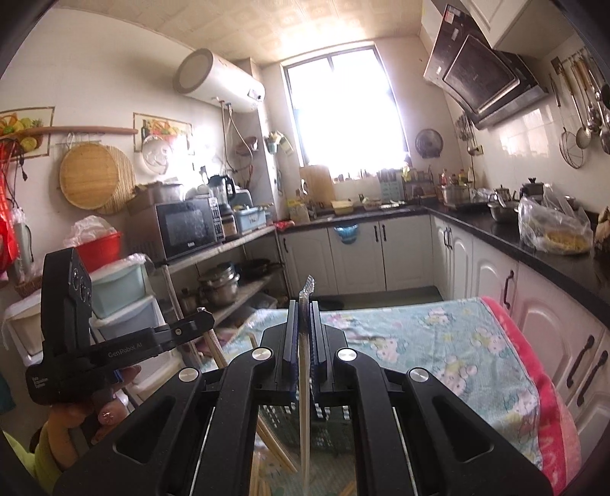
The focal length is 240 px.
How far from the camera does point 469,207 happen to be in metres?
1.05

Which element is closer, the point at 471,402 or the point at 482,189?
the point at 471,402

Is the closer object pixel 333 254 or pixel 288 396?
pixel 288 396

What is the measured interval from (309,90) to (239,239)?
6.450 feet

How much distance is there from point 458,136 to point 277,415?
8.035 feet

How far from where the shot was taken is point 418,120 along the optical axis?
1848 millimetres

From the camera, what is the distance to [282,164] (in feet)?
7.77

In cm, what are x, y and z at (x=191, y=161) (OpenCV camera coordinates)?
(-85.2, -68.2, 155.4)

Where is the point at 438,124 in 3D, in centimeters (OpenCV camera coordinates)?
(132.7, -124.1, 176.7)

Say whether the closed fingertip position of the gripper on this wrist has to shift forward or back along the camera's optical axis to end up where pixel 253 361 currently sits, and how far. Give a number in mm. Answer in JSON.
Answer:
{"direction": "back", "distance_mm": 57}

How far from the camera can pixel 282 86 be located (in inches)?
85.85

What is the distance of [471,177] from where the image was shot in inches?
57.33

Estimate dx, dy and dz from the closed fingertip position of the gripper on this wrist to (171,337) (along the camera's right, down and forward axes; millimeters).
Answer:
(-100, 29, 19)

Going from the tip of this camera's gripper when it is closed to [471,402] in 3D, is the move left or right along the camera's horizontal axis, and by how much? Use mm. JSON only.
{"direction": "right", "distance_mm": 284}

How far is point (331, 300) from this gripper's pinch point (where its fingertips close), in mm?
1922

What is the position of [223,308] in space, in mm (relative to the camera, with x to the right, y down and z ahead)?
(-463, 332, 1282)

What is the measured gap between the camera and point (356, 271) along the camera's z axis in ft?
6.08

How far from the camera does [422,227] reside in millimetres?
1605

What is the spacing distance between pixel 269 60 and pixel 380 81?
1278mm

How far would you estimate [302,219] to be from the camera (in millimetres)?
2177

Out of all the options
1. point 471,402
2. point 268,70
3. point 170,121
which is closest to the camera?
point 471,402

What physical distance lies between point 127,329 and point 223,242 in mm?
779

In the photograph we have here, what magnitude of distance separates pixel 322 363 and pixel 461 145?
2.40 metres

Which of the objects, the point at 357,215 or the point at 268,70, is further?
the point at 268,70

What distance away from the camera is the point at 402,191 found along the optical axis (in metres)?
2.04

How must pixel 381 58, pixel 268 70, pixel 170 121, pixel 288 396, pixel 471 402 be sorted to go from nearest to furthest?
pixel 288 396 < pixel 471 402 < pixel 170 121 < pixel 381 58 < pixel 268 70

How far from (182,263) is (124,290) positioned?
0.32 metres
